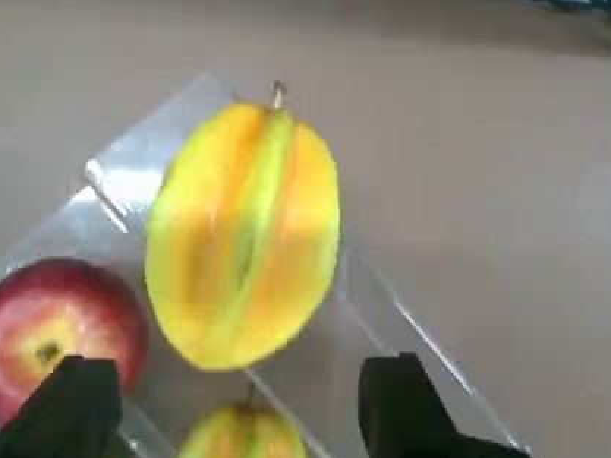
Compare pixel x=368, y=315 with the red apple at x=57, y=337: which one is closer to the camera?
The red apple at x=57, y=337.
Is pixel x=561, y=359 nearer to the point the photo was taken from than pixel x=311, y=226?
No.
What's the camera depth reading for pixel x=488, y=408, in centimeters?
44.7 centimeters.
